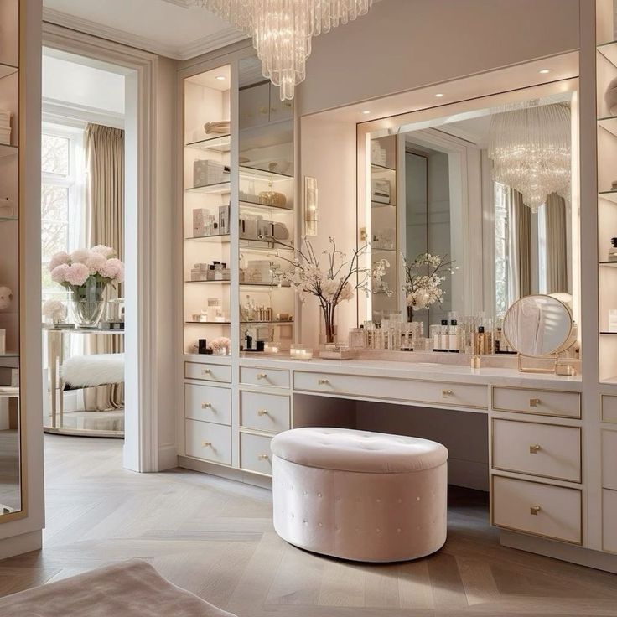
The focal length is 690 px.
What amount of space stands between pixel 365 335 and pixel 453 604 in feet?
6.80

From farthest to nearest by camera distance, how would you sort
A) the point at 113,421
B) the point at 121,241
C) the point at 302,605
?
the point at 121,241 → the point at 113,421 → the point at 302,605

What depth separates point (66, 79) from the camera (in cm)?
602

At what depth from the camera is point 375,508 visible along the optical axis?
3.07 m

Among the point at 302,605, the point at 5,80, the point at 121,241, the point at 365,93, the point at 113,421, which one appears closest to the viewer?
the point at 302,605

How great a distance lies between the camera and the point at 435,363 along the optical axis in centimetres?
410

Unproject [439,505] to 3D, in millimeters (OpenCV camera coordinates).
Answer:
(611, 915, 3215)

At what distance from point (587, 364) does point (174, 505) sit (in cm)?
239

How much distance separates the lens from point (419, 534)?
312 cm

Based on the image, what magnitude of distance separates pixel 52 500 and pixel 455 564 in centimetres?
244

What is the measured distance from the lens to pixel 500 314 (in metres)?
3.99

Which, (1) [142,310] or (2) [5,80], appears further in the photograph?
(1) [142,310]

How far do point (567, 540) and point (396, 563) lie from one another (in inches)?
30.2

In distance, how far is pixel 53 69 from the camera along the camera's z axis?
578cm

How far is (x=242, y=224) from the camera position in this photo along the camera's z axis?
4.60 m

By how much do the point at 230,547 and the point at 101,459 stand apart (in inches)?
88.0

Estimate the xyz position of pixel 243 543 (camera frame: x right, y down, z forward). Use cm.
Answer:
(-32, 115, 338)

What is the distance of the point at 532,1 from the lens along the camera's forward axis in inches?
132

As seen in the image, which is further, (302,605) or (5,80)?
(5,80)

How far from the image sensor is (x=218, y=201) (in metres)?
5.04

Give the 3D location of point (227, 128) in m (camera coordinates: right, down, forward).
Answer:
(-0.56, -1.25, 4.79)

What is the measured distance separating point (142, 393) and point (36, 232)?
5.56 feet
